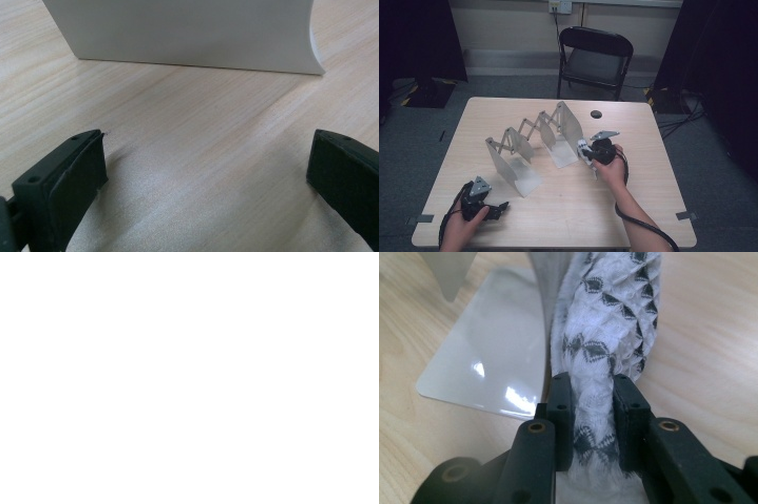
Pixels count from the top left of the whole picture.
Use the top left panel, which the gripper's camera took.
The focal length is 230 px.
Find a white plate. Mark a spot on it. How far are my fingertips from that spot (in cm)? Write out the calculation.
Where the fingertips would meet: at (202, 140), depth ≈ 11.4 cm
White plate: at (186, 31), depth ≈ 11.5 cm
Forward = object depth - fingertip depth = 11.5 - 11.4 = 0.1 cm
Right of the fingertips ≈ -0.8 cm
Down from the fingertips ≈ -5.5 cm
Distance = √(forward² + right² + down²) = √(0.1² + (-0.8)² + (-5.5)²) = 5.6 cm
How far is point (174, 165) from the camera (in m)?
0.106
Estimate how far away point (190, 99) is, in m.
0.123
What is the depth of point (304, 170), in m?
0.105
